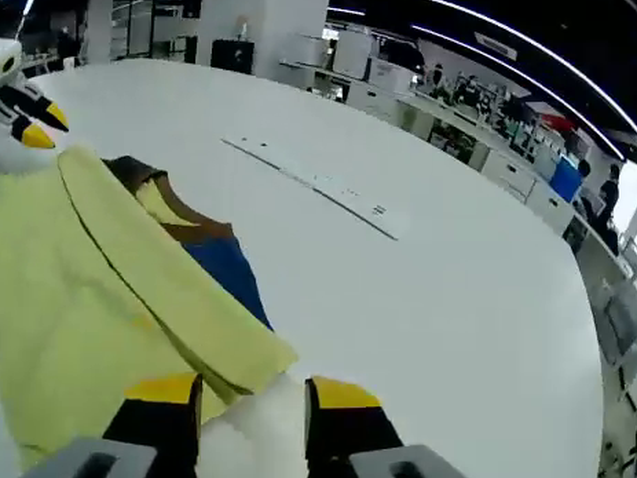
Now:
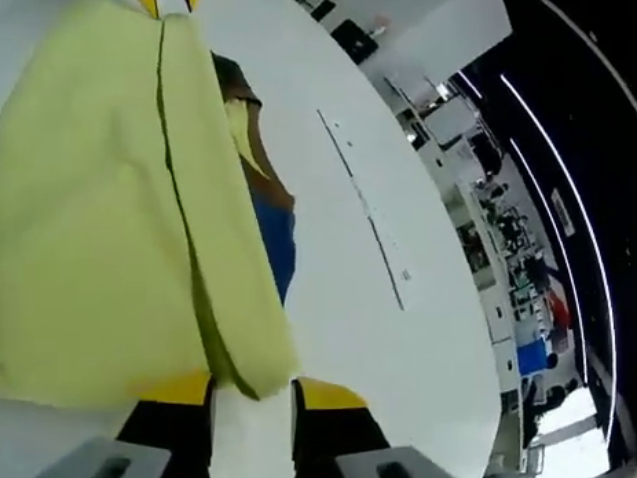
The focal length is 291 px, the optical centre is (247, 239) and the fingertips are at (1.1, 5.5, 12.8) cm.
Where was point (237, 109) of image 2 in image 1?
[147, 190]
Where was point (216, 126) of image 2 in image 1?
[134, 216]
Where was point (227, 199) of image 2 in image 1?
[166, 264]
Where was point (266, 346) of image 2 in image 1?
[252, 354]
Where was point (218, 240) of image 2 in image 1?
[175, 296]
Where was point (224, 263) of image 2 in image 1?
[188, 309]
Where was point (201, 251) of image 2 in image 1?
[163, 315]
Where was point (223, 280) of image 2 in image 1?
[193, 321]
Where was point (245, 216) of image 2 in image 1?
[187, 267]
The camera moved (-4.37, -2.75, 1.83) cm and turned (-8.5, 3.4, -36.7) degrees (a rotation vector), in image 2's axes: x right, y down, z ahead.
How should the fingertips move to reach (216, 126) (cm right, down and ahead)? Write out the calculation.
Match in image 1: (134, 216)
Lens distortion: too large to triangulate
Estimated depth ≈ 20.4 cm
Right of the camera ≈ -2.3 cm
Down from the camera ≈ -8.5 cm
Offset = (right, down, depth) − fingertips = (-2.3, -8.5, 20.4) − (1.1, 5.5, 12.8) = (-3.4, -14.0, 7.6) cm
Would the fingertips close on that exact spot? no
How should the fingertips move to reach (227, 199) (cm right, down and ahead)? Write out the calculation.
Match in image 1: (166, 264)
Lens distortion: small
Without the rotation = (166, 264) rotated by (8.5, -3.4, 36.7) degrees = (162, 163)
Disparity in x = 162 − 227 = -65 px
Pixels from centre = 162 − 247 = -85 px
Depth = (focal length × move right − pixels from centre × move ahead) / disparity = (291 × (-4.37) − (-85) × 1.83) / (-65) = (-1271.67 − (-155.55)) / (-65) = -1116.12 / (-65) = 17.2 cm
Right of the camera = (x − centre x) × depth / focal length = (227 − 247) × 17.2 / 291 = -1.2 cm
Down from the camera = (y − centre y) × depth / focal length = (199 − 239) × 17.2 / 291 = -2.4 cm
Offset = (right, down, depth) − fingertips = (-1.2, -2.4, 17.2) − (1.1, 5.5, 12.8) = (-2.3, -7.9, 4.4) cm
Would the fingertips close on that exact spot? no
